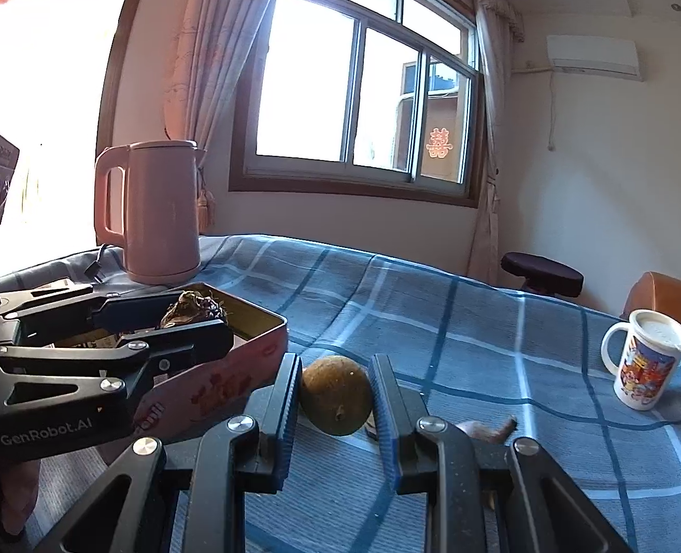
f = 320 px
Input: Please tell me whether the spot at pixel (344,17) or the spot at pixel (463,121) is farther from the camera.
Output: The spot at pixel (463,121)
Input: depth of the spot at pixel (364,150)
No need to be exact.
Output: Approx. 1.6 meters
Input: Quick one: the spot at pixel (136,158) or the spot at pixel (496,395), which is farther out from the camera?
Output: The spot at pixel (136,158)
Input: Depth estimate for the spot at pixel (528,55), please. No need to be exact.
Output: Approx. 1.8 meters
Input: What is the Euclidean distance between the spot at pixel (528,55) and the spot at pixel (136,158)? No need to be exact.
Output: Approx. 2.9 meters
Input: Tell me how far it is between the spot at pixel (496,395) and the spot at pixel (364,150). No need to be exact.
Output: Approx. 1.6 meters
